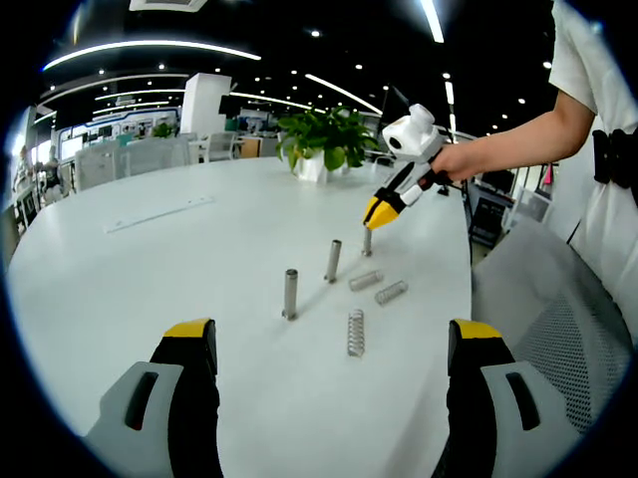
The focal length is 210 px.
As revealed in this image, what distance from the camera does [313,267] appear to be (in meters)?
0.30

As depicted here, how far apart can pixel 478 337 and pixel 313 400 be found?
13.1 cm

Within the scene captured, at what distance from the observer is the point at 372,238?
1.349 ft

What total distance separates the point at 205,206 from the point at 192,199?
7.0cm

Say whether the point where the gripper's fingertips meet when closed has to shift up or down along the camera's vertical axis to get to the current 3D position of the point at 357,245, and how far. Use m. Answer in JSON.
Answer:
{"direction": "up", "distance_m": 0.037}

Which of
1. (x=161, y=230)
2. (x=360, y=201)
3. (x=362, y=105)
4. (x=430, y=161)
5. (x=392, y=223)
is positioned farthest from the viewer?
(x=362, y=105)

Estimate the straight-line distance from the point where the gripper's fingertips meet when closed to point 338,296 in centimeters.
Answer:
13.7

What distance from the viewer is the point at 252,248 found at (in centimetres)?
31.3

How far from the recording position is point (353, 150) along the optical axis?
73.8cm

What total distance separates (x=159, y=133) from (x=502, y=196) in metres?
4.96

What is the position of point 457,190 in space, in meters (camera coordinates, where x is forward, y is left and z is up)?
(1.431, -1.027, 0.340)

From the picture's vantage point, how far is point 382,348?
0.19m

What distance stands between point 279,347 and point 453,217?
2.421ft

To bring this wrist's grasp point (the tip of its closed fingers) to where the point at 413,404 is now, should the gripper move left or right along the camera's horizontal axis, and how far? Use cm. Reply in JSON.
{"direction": "right", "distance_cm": 7.1}

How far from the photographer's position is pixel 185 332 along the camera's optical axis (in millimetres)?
75

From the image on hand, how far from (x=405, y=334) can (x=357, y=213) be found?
363mm

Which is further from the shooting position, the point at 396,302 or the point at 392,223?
the point at 392,223

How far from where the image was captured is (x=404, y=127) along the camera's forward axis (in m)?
0.26

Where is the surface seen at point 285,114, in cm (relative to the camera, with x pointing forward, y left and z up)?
(569.4, 129.5, 368.7)

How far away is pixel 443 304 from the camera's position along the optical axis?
0.835ft

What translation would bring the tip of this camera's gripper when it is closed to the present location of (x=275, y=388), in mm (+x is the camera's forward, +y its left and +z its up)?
(17, 45, -67)

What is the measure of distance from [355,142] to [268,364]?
28.40 inches

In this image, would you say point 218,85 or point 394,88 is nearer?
point 394,88

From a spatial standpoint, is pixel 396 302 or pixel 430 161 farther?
pixel 430 161

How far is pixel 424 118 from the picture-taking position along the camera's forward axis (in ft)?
0.79

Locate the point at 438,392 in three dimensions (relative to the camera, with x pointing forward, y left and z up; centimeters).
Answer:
(13.5, -10.3, -14.9)

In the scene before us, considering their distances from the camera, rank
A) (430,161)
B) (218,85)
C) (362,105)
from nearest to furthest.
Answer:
(430,161) < (218,85) < (362,105)
